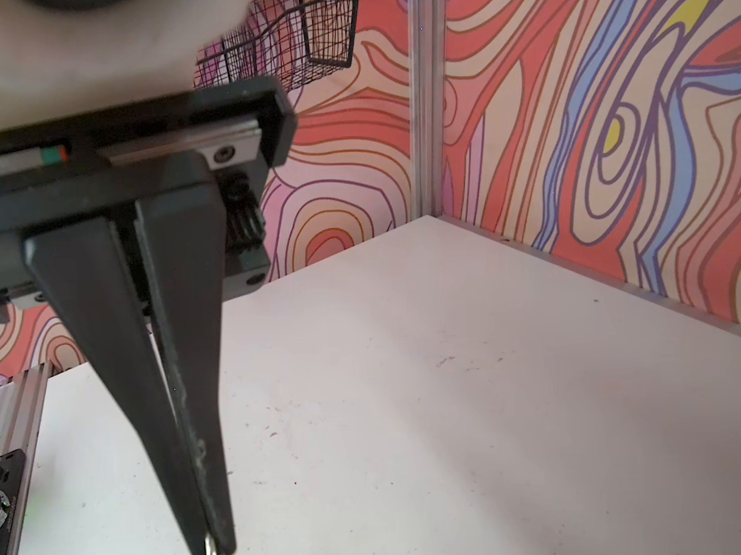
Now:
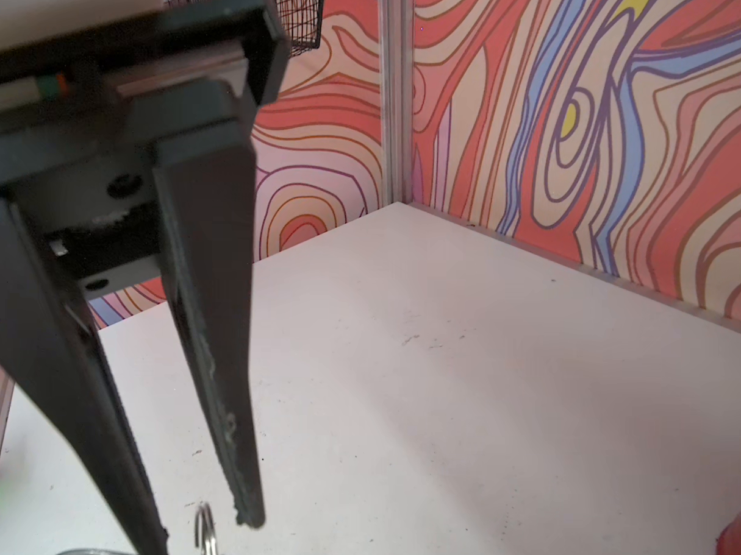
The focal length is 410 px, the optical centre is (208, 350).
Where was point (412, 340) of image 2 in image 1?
[447, 362]
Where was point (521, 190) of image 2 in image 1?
[559, 206]
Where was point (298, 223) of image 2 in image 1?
[324, 237]
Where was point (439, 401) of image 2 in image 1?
[477, 426]
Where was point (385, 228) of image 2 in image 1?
[414, 243]
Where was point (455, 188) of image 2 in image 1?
[488, 202]
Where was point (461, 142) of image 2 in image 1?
[495, 156]
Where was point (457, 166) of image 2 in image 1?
[490, 179]
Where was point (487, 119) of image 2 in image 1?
[523, 133]
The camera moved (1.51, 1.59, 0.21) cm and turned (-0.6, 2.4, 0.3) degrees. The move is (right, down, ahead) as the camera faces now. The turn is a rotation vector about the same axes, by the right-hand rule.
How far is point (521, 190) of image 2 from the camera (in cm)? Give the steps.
Same point in image 1: (559, 206)
Lens distortion: small, but non-square pixels can throw off triangulation
Depth ≈ 53.8 cm
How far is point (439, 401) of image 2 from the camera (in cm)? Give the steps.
Same point in image 1: (477, 426)
Lens distortion: small
With the camera's turn undone = (477, 426) rotated by (0.6, -2.4, -0.3) degrees = (453, 418)
Disparity in y = 418 - 401 = 17 px
Pixels from centre = 418 - 350 = 68 px
Depth = (focal length × move down - pixels from centre × move ahead) / disparity = (410 × 1.59 - 68 × 0.21) / 17 = (651.9 - 14.28) / 17 = 637.62 / 17 = 37.5 cm
